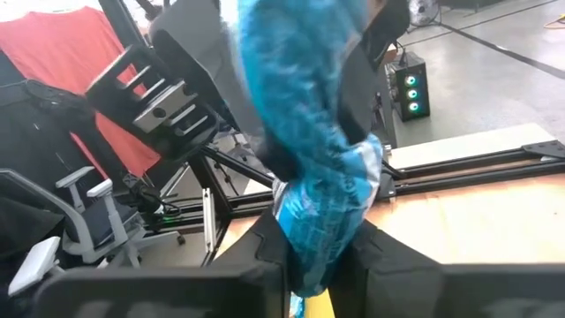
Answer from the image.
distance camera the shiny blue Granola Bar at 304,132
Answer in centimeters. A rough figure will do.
6 cm

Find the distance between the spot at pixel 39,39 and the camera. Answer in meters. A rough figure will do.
2.11 m

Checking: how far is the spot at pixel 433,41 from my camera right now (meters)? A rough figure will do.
4.07 m

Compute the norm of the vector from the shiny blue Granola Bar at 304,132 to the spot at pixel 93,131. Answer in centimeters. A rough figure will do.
71 cm

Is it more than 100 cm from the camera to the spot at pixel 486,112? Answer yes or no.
yes

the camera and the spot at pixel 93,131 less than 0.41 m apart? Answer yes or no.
no

